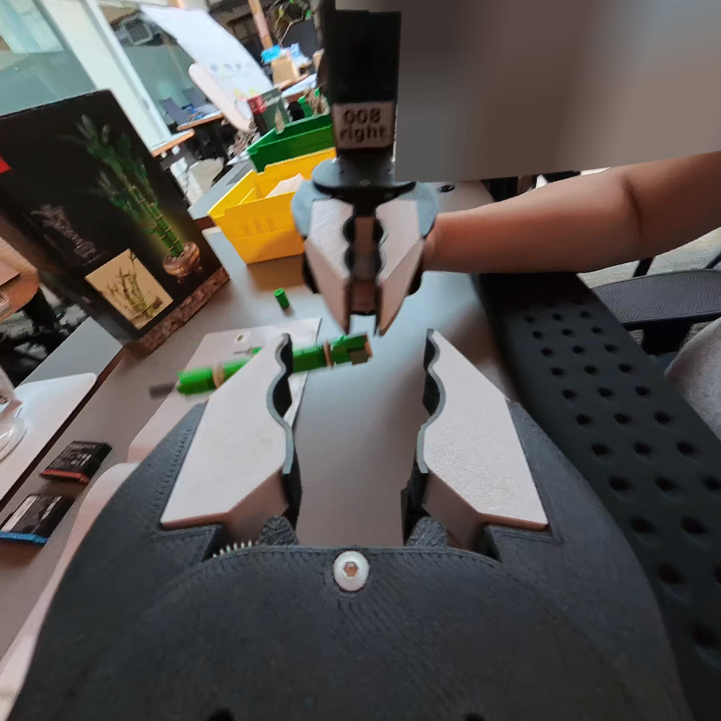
The spot at pixel [249, 476] and the spot at pixel [411, 414]: which of them is farther from the lens? Answer in a sentence.

I think the spot at pixel [411, 414].

The spot at pixel [168, 385] and the spot at pixel [537, 239]: which of them is farther from the lens? Answer in a sentence.

I think the spot at pixel [168, 385].

The spot at pixel [316, 36] and the spot at pixel [166, 483]: which of them is farther from the lens? Answer in a sentence.

I think the spot at pixel [316, 36].

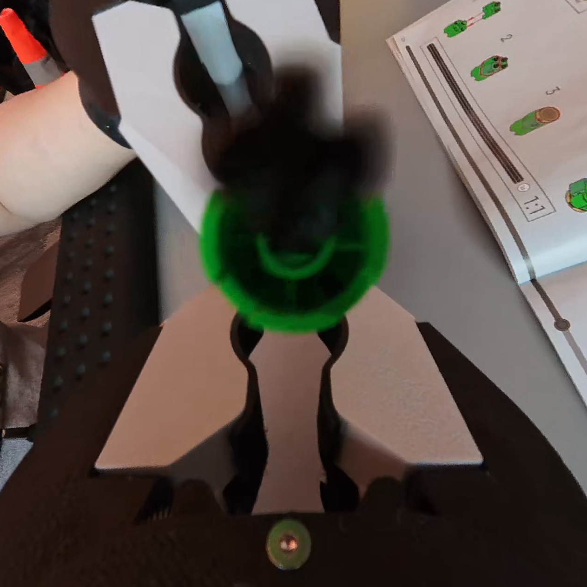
The spot at pixel [394, 280] and the spot at pixel [73, 363]: which of them is farther from the lens? Answer in a sentence.

I think the spot at pixel [73, 363].

The spot at pixel [101, 532] and the spot at pixel [186, 322]: which of them is farther from the lens? Answer in a sentence.

I think the spot at pixel [186, 322].

The spot at pixel [478, 1] and the spot at pixel [387, 368]: which of them is farther from the lens? Answer in a sentence.

I think the spot at pixel [478, 1].

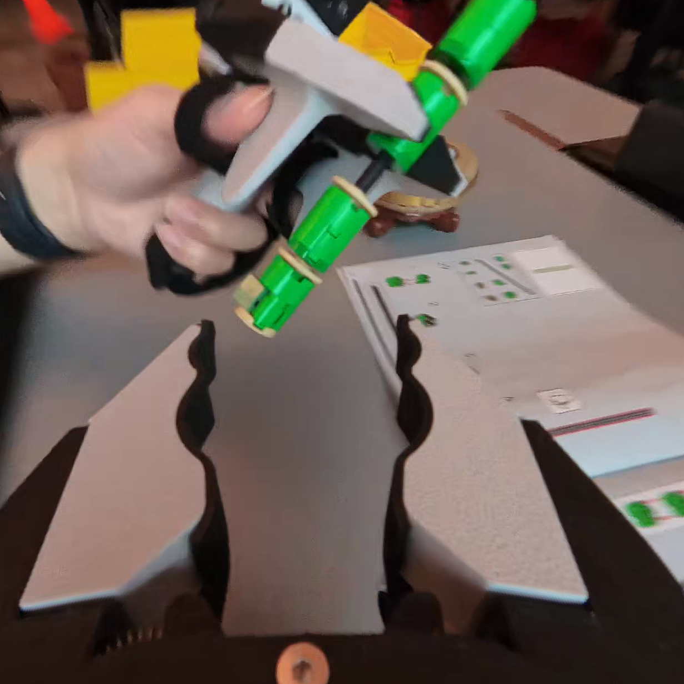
The spot at pixel [87, 300] and the spot at pixel [379, 237]: which of them is farther from the lens? Answer in a sentence.

I think the spot at pixel [379, 237].

The spot at pixel [123, 89] and the spot at pixel [171, 320]: which of them is farther from the lens? Answer in a sentence.

I think the spot at pixel [123, 89].

The spot at pixel [525, 587] and the spot at pixel [221, 347]: which of them is farther from the lens? Answer in a sentence.

I think the spot at pixel [221, 347].

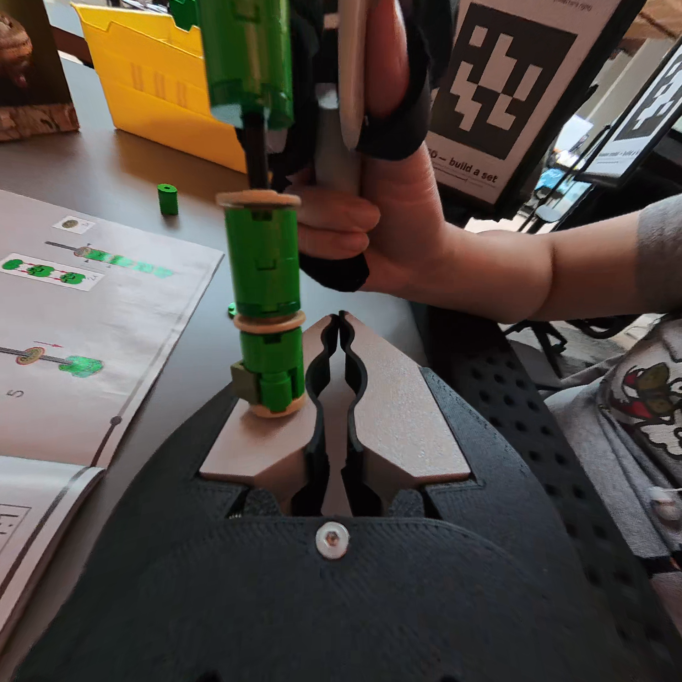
The spot at pixel [190, 335] and the spot at pixel [575, 36]: which of them is farther from the lens? Answer in a sentence.

I think the spot at pixel [575, 36].

The spot at pixel [76, 424] and the spot at pixel [19, 496]: which of them is farther from the lens? Answer in a sentence.

I think the spot at pixel [76, 424].

The spot at pixel [6, 389] and the spot at pixel [436, 48]: which of them is farther from the lens? Answer in a sentence.

I think the spot at pixel [6, 389].

